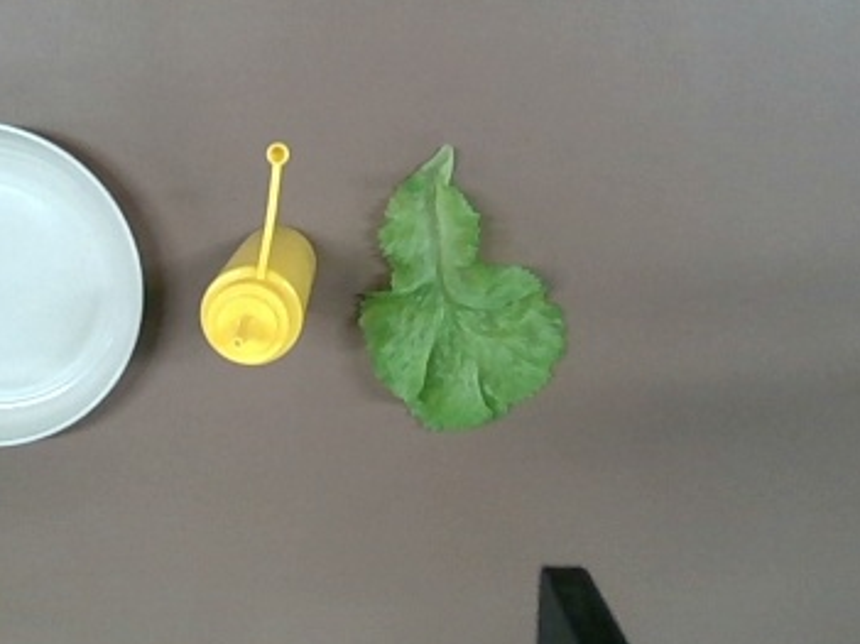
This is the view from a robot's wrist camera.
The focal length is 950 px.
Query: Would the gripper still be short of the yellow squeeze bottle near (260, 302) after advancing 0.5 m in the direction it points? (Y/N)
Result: N
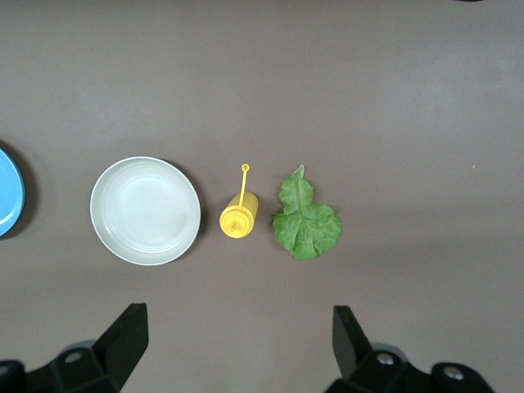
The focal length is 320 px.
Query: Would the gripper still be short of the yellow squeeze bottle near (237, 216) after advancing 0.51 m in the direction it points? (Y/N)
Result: N
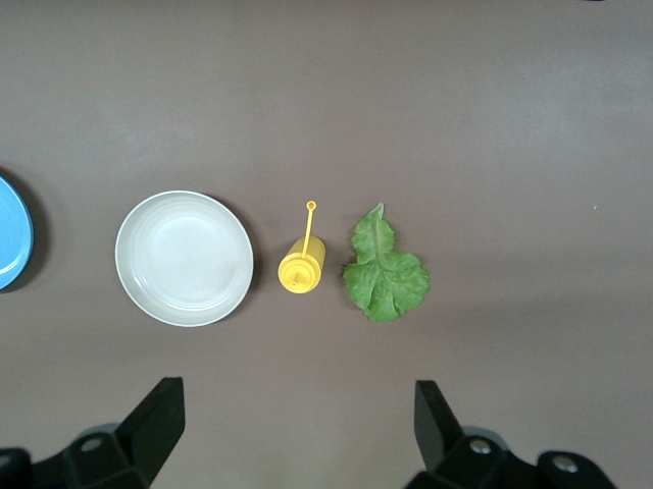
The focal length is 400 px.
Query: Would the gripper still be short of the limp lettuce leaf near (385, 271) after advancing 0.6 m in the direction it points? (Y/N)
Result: N
